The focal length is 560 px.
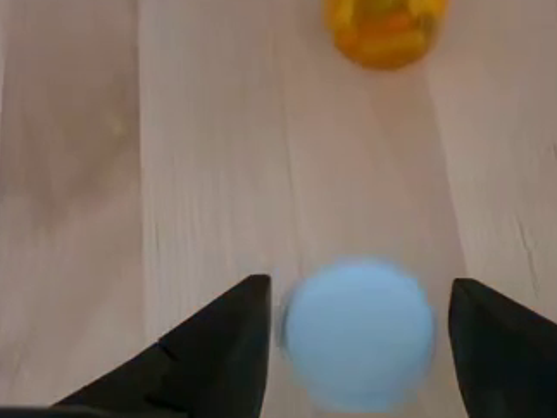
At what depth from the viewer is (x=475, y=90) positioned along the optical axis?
0.177m

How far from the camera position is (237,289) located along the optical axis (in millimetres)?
99

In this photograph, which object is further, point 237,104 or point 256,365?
point 237,104

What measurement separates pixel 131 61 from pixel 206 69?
27mm

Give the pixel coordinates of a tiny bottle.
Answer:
[357, 334]

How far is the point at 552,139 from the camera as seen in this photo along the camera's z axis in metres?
0.169

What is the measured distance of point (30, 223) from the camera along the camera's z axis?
183 mm

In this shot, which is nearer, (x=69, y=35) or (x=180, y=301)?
(x=180, y=301)

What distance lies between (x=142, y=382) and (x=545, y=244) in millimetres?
133

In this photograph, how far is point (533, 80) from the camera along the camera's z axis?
6.91 inches

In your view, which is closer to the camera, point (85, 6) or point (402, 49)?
point (402, 49)

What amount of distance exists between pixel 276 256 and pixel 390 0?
0.263 ft

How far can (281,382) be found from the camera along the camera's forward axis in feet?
0.516

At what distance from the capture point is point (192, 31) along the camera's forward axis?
198mm

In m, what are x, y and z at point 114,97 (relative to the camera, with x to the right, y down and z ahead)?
(-0.055, -0.038, 0.193)

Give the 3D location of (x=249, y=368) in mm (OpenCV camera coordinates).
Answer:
(-4, 24, 86)

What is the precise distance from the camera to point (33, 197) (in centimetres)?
18.5
